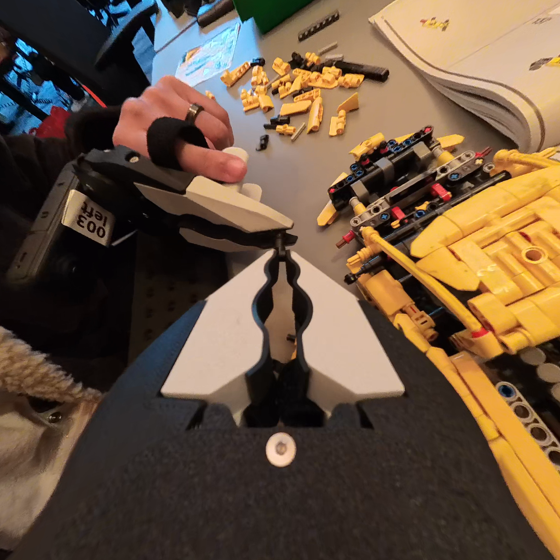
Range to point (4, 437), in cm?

Relative to the camera, point (4, 437) sits at a depth of 21.2 cm.

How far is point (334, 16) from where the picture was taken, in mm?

Seen from the camera, point (334, 16) lies at a depth of 309 mm.

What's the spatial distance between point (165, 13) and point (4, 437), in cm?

The distance from point (165, 13) to point (4, 437) is 89.6 cm.

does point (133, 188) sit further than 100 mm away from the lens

yes

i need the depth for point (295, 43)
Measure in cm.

In camera coordinates, point (295, 43) has a depth of 33.4 cm.

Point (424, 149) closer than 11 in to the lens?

yes

